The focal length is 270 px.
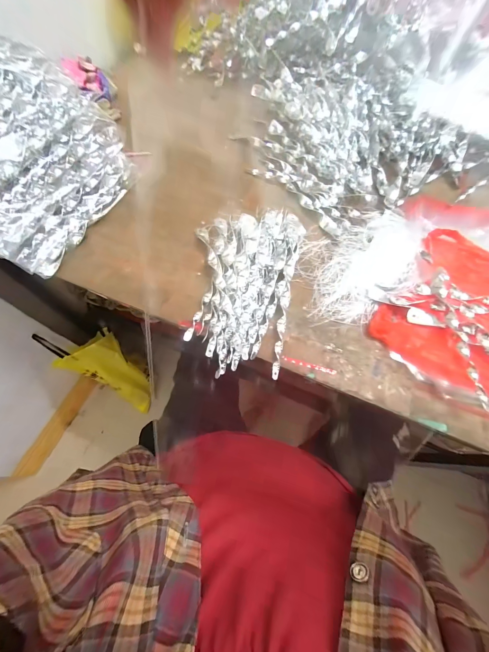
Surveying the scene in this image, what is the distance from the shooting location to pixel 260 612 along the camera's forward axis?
187 millimetres

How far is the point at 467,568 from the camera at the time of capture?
0.863 metres

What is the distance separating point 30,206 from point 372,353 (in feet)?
2.033

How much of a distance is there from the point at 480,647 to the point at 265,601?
0.451 ft

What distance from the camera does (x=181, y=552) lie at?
20.5 cm

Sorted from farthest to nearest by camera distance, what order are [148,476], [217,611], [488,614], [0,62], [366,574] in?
[488,614]
[0,62]
[148,476]
[366,574]
[217,611]

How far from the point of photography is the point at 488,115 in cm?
62.0

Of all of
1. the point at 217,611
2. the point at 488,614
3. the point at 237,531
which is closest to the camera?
the point at 217,611

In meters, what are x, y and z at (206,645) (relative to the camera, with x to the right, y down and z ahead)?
(-0.022, 0.191, 0.159)

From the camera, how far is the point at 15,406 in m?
0.811

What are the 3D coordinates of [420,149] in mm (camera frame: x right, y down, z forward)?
(427, -428, 647)

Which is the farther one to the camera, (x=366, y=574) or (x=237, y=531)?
(x=237, y=531)

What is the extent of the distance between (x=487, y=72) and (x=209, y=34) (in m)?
0.708

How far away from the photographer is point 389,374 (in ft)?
1.380

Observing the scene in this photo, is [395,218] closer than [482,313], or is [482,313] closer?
[482,313]

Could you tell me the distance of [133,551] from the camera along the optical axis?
0.182 metres

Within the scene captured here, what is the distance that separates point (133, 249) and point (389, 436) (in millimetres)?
658

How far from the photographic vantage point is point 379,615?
0.185 metres

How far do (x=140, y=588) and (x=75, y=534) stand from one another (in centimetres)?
8.5

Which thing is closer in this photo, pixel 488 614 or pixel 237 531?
pixel 237 531

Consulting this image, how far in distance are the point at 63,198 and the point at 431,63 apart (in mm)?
884

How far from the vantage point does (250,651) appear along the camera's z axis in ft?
0.528

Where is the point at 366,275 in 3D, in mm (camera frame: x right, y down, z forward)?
(229, -94, 497)
